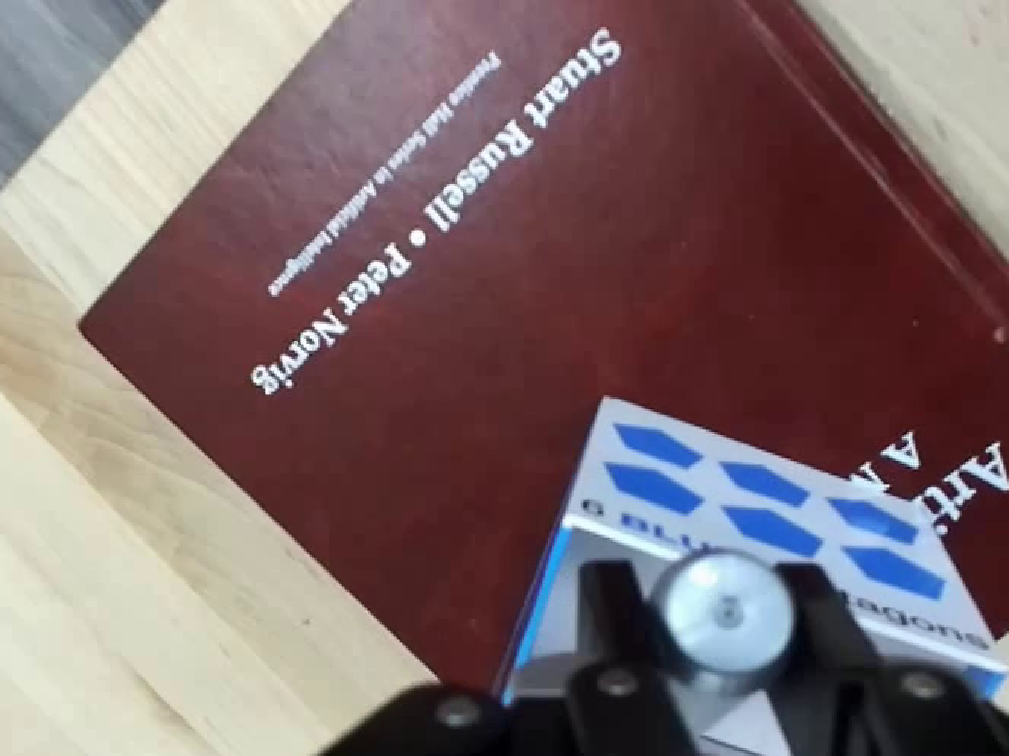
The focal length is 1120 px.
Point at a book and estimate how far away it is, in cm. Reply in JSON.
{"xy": [569, 196], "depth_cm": 28.4}
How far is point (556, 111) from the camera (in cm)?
27.7
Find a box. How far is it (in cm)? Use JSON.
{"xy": [677, 489], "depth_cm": 25.4}
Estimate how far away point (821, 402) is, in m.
0.293
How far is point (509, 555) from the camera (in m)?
0.325
